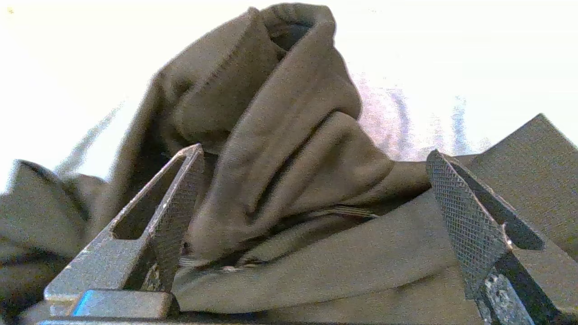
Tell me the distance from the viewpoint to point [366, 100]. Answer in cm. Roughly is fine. About 29cm from the camera.
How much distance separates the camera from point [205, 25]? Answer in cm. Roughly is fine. Around 35cm.
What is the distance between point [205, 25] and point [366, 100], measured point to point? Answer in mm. approx 215mm
